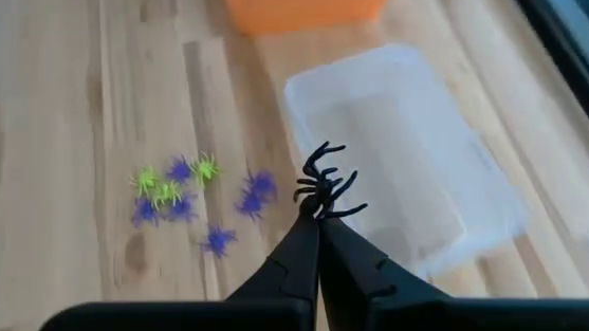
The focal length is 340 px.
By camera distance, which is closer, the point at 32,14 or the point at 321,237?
the point at 321,237

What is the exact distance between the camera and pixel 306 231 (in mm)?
90

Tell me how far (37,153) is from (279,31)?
27.8 cm

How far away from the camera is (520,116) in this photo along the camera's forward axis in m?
0.363

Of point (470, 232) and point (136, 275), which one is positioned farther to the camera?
point (470, 232)

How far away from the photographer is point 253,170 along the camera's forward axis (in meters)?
0.326

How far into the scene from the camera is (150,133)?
0.335m

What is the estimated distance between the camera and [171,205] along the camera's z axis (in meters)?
0.308

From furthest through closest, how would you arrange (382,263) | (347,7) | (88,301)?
(347,7)
(88,301)
(382,263)

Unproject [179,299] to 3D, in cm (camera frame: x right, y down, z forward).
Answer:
(-9.5, 11.1, 27.8)

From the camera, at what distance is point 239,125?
34.4cm

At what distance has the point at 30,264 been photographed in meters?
0.282

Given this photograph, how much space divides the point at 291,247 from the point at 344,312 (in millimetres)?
18

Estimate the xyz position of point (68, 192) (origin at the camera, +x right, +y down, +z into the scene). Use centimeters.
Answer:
(-20.7, 2.5, 30.8)

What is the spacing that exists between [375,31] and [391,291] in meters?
0.390

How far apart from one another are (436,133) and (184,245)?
0.266 m

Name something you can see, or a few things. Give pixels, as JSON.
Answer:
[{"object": "black spider trinket", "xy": [327, 184]}]

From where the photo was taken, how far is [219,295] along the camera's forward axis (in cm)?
28.1
